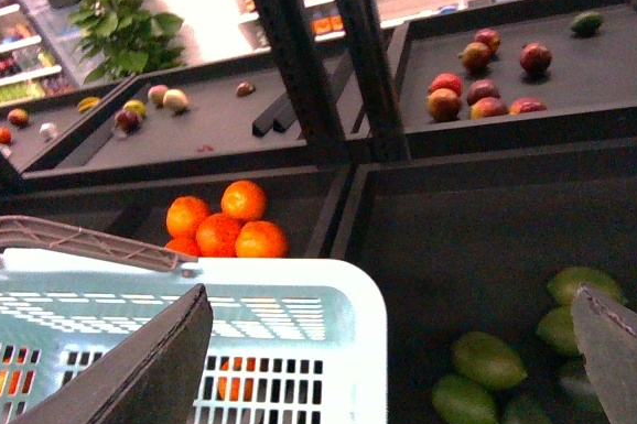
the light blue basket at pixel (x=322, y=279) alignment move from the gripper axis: 23 mm to the left, 116 mm down.
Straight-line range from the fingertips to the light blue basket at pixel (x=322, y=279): 183 mm.
